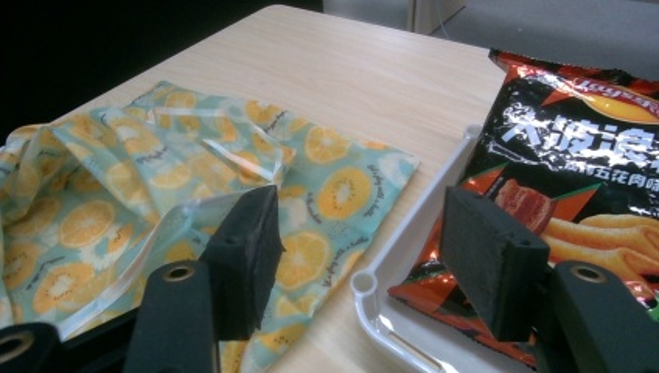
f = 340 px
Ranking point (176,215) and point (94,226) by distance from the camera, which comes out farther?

Point (94,226).

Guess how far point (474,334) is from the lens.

197 millimetres.

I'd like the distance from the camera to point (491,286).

75 millimetres.

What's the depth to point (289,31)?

520 millimetres.

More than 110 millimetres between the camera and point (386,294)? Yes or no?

Yes.

